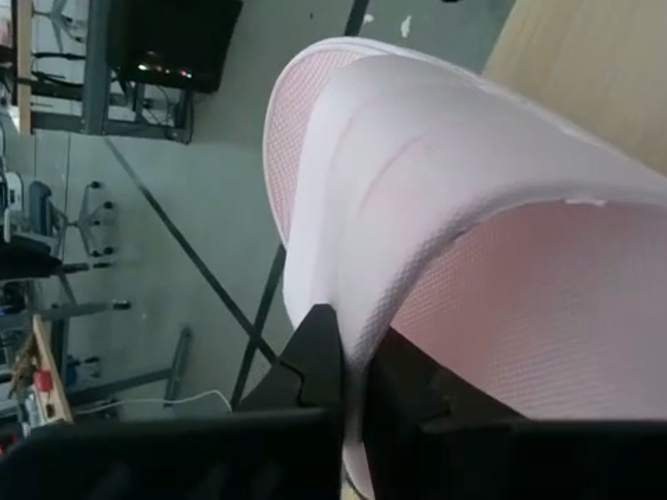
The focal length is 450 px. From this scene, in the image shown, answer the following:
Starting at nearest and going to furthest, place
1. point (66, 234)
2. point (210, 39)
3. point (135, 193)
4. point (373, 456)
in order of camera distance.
point (373, 456) < point (210, 39) < point (135, 193) < point (66, 234)

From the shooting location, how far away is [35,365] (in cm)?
230.4

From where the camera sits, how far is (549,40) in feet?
0.634

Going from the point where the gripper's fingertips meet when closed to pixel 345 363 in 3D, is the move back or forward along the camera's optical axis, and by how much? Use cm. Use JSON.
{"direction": "back", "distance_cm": 2.6}

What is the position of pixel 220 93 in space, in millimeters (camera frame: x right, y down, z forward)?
(-570, -782, 2227)

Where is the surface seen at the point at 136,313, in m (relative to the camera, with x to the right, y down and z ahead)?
(-1.444, 0.462, 3.214)

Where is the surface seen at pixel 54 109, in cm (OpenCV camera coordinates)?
(-144.1, -72.9, 224.3)

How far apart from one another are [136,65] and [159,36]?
6.43 inches

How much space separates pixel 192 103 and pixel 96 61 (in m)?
0.524

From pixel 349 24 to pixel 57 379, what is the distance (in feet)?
6.603

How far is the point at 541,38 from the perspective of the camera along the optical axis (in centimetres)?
19.6

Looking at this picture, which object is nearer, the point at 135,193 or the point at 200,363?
the point at 200,363

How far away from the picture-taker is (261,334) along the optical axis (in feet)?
6.984

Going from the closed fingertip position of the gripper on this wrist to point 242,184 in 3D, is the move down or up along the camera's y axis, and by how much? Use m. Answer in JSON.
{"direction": "up", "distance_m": 0.339}

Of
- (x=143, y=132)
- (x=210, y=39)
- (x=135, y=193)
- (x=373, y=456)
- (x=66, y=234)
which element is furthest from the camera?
(x=66, y=234)

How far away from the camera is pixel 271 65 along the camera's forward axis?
1918 mm

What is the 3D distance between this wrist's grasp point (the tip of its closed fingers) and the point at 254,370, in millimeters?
2188

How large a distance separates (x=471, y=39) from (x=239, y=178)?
124.7 cm

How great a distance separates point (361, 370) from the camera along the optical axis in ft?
0.275

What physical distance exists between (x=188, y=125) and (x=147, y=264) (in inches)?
42.56

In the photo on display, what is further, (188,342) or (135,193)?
(135,193)

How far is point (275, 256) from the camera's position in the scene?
2007mm

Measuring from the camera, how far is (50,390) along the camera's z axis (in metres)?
2.035

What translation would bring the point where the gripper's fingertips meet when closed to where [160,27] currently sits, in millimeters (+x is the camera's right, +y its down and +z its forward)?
(-760, -992, 1810)

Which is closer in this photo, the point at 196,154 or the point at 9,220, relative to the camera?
the point at 196,154

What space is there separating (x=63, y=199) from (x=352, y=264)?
5082 mm

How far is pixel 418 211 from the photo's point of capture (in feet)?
0.281
